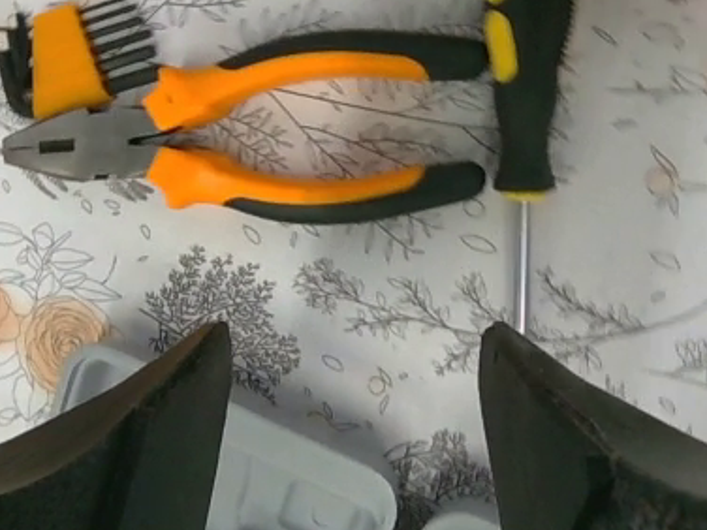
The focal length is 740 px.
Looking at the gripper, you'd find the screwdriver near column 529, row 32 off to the right in this shot.
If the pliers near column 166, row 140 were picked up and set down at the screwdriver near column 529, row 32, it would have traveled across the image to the right.
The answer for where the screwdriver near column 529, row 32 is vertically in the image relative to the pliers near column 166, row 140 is up.
